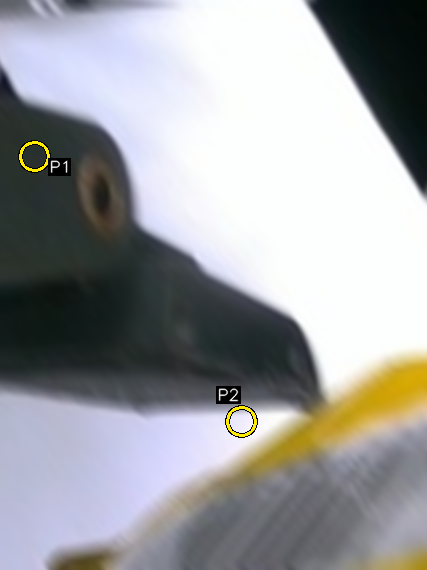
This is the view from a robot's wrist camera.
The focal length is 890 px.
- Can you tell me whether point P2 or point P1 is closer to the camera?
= point P1
